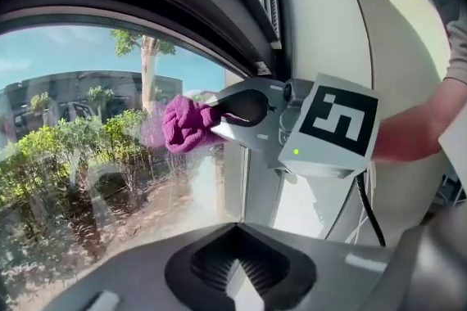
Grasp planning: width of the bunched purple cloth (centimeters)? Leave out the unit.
7.1
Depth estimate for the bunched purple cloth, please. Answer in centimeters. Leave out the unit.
13.8
